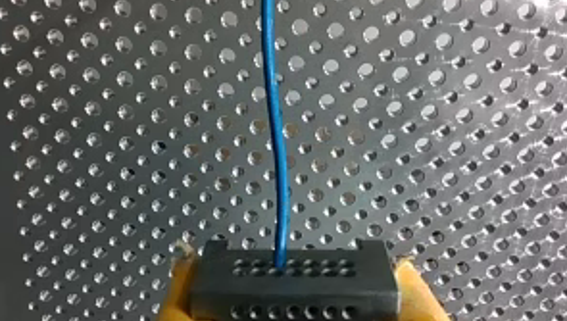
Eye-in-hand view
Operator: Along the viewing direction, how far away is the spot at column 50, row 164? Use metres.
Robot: 0.368 m
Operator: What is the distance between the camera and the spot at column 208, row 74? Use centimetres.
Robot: 34.5 cm
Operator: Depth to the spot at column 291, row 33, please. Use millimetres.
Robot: 331 mm
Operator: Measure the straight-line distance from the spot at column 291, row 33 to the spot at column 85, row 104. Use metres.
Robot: 0.131 m
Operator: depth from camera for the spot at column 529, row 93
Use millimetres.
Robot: 333 mm
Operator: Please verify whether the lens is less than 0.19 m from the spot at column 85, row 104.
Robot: no
